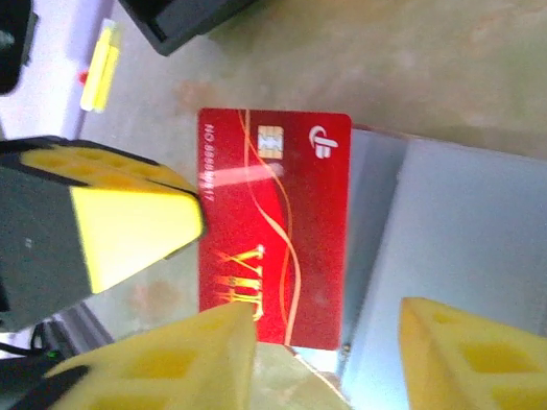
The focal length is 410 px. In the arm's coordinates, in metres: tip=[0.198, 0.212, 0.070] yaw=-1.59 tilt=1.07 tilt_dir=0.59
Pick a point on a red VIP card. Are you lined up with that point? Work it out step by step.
Red VIP card: pixel (274, 167)
Where the gripper would land, going straight down: (462, 316)
Offset right in the image ≈ -0.034 m
Offset up in the image ≈ 0.048 m
Image right, in the arm's axes = (cos(yaw), sin(yaw)) = (cos(-1.59), sin(-1.59)) = (-0.019, -1.000)
Image up, in the arm's axes = (-sin(yaw), cos(yaw)) = (1.000, -0.019)
Move = offset right * image right + offset up * image up = -0.034 * (-0.019, -1.000) + 0.048 * (1.000, -0.019) = (0.049, 0.033) m
Goal = tip + move = (0.198, 0.212) + (0.049, 0.033) = (0.247, 0.245) m
Length of the move = sqrt(0.049^2 + 0.033^2) = 0.059 m
Lined up (within 0.02 m)? 0.059 >= 0.02, so no
